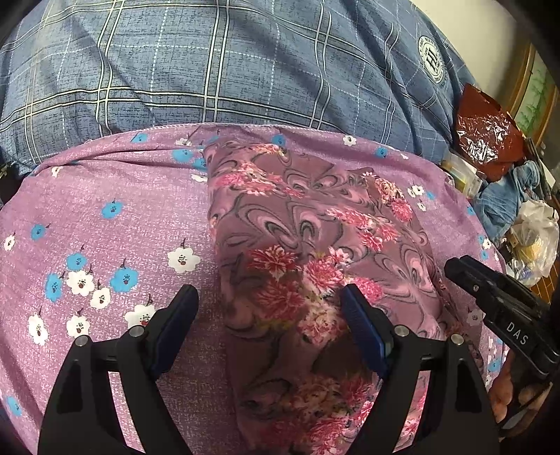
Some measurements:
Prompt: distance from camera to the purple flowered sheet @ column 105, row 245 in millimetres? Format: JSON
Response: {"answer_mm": 135}

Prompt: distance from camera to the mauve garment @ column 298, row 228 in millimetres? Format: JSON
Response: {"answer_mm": 134}

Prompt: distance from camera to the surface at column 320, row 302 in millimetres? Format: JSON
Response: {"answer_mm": 109}

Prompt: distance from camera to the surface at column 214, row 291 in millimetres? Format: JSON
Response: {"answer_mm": 139}

